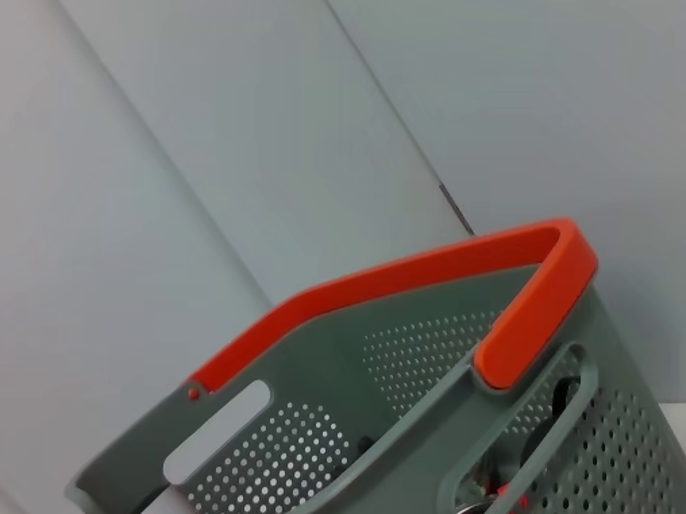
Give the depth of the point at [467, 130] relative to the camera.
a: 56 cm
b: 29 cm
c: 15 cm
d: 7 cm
a: 56 cm
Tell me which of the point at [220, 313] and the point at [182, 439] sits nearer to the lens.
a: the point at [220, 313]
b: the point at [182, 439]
b: the point at [182, 439]
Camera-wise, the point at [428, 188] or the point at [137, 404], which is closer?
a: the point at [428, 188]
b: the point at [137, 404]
a: the point at [428, 188]
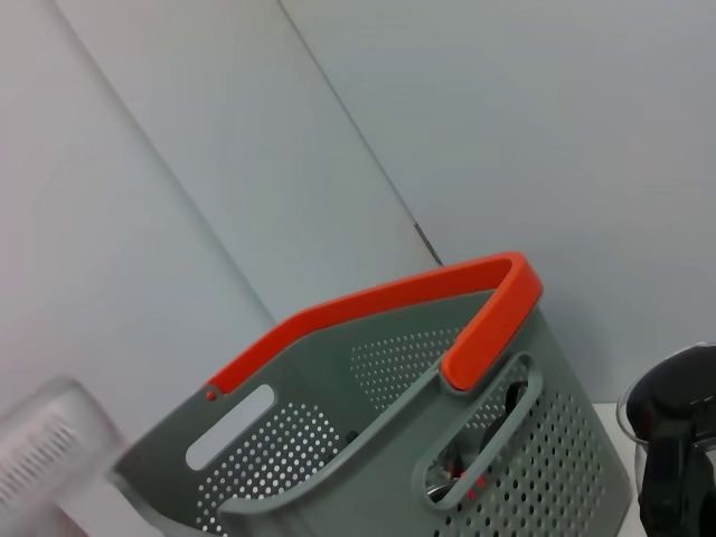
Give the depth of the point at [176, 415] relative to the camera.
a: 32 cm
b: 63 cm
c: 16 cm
b: 63 cm
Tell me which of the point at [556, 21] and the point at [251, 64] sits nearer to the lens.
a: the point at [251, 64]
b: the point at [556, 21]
b: the point at [556, 21]
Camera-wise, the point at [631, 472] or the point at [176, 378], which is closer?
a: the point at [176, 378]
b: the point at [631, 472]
b: the point at [631, 472]
